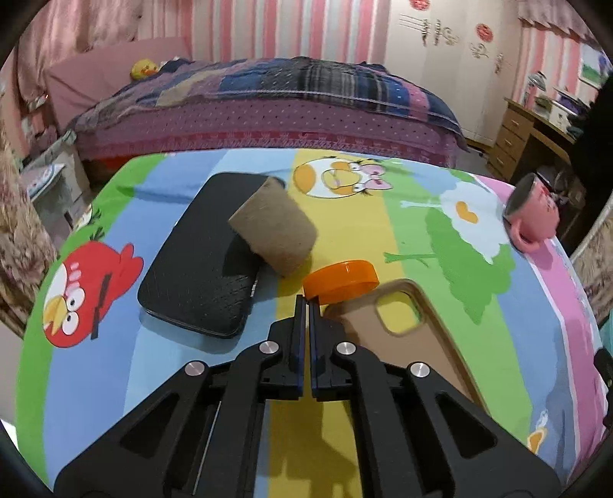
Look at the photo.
**Question:** am i right that the surface at (367, 352) is further from camera than the surface at (340, 43)
**Answer:** No.

**Question:** I want to know how far the surface at (341, 344) is from the camera. Use cm.
**Answer:** 8 cm.

**Question:** What is the depth value of the surface at (271, 245) (cm)?
**Answer:** 15 cm.

**Question:** Checking: how far is the surface at (221, 146) from my camera right now (cm)?
**Answer:** 91 cm.

